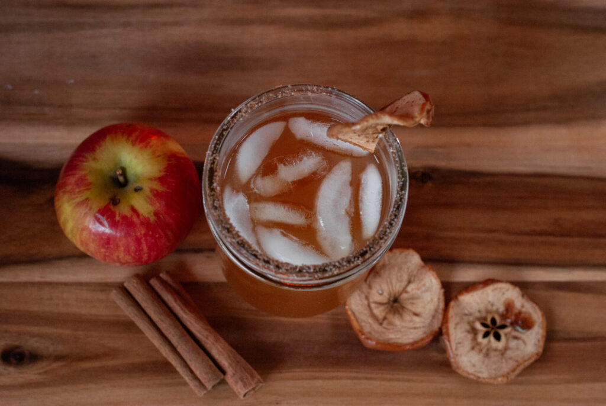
Relative to the camera, the glass mason jar at pixel (274, 273) sits at a depth of 14.1 inches.
The picture puts the ice cube at pixel (335, 211) at a depth of 15.3 inches.
The picture puts the cinnamon stick at pixel (208, 335) at a depth of 17.6 inches.
Between the red apple at pixel (127, 195) and the dried apple slice at pixel (384, 121), the one that comes first in depth is the dried apple slice.
In the real scene, the dried apple slice at pixel (384, 121) and the cinnamon stick at pixel (208, 335) are separated by 6.8 inches, point to point.
From the lens, the dried apple chip garnish at pixel (493, 331) is about 18.0 inches away.
